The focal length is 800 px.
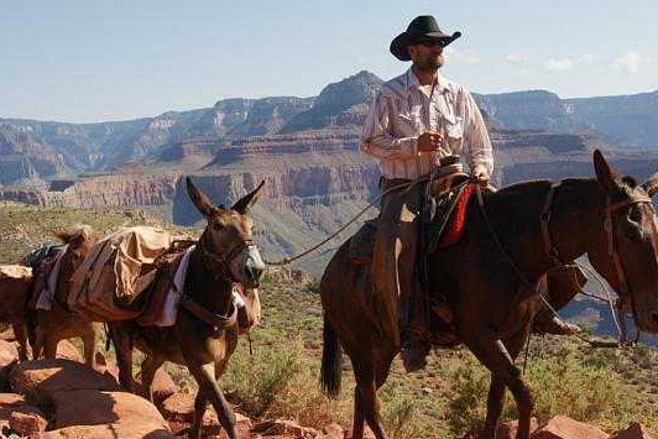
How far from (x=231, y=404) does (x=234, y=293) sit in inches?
192

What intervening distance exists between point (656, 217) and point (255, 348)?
1611 cm

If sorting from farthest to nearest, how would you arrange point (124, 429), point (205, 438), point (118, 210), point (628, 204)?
1. point (118, 210)
2. point (205, 438)
3. point (124, 429)
4. point (628, 204)

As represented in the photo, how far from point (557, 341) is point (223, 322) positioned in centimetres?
2301

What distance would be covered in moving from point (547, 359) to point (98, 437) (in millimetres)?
12684

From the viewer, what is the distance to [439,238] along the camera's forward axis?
6251 mm

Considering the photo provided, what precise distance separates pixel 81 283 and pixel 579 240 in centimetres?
539

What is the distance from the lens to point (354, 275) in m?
7.28

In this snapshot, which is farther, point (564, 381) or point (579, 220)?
point (564, 381)

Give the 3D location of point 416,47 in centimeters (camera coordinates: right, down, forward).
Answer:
(74, -146, 684)

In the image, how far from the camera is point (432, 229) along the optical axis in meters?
6.31

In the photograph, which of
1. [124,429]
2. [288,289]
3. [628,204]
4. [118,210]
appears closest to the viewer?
[628,204]

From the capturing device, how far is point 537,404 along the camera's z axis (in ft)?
35.1

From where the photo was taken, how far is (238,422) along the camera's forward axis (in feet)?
36.0

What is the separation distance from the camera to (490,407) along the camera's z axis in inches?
261

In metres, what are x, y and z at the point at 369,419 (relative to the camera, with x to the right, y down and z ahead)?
(0.38, 1.88, 7.37)

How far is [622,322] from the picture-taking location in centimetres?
532

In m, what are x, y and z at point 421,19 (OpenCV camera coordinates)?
(0.79, -1.72, 6.91)

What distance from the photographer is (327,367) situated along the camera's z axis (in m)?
8.74

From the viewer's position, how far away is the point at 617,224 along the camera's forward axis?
17.1ft

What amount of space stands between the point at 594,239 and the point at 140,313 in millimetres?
4730

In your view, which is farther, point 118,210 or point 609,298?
point 118,210

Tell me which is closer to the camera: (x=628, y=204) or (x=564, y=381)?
(x=628, y=204)
